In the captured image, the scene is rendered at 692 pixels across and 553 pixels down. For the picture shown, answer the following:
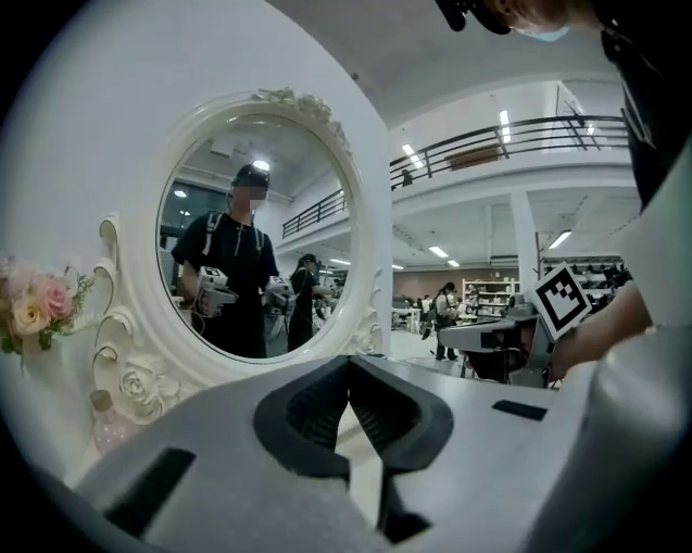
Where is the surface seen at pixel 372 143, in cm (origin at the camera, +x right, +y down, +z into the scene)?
(11.1, -56.8, 58.4)

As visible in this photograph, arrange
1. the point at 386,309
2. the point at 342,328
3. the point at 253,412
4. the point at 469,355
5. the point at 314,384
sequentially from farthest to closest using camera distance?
the point at 386,309
the point at 342,328
the point at 469,355
the point at 314,384
the point at 253,412

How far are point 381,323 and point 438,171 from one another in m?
3.06

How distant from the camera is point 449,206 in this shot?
2201 millimetres

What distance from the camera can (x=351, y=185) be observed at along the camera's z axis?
1.485 ft

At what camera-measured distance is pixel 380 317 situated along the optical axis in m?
0.53

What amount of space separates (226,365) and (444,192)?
2903 millimetres

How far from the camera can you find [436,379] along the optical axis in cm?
6.9

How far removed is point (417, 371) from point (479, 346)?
0.446ft

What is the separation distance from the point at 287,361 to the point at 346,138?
597mm

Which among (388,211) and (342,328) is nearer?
(342,328)

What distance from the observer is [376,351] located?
467mm

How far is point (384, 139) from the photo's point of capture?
702 mm

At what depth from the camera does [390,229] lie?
65.2 centimetres

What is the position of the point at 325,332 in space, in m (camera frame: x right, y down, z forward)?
(-0.051, 0.141, 0.394)

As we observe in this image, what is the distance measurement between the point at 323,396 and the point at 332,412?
0.80 inches

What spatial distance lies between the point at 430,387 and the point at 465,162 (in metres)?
3.38

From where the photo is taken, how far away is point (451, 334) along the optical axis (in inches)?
7.40

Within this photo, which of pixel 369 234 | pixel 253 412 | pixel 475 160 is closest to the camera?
pixel 253 412

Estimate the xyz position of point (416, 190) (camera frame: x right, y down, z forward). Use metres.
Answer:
(1.164, -1.420, 2.402)

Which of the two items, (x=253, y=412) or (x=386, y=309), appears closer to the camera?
(x=253, y=412)

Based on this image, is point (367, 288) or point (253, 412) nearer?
point (253, 412)

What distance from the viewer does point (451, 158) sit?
2.18 metres
